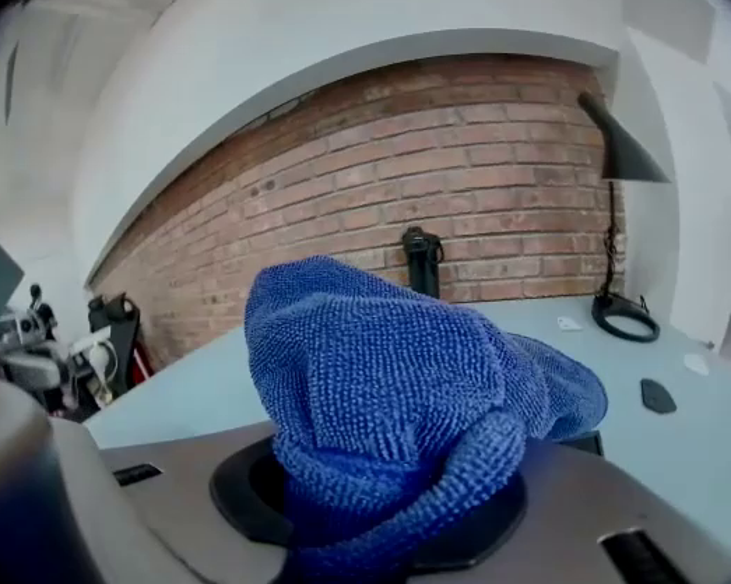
Which is nearest the camera out of the surface at x=439, y=112 and the surface at x=206, y=323?

the surface at x=439, y=112

Quick one: depth of the surface at x=524, y=218 in inches?

17.4 inches

I need to know which is nearer the camera, the surface at x=394, y=220 or the surface at x=250, y=238.

the surface at x=394, y=220

From the surface at x=524, y=218, how far is the surface at x=394, y=220 in inches?

13.3 inches

Let me know the depth of the surface at x=432, y=236. [inches]

18.3 inches

How far into the scene is the surface at x=236, y=263, counting from the camera in inches?

29.4 inches

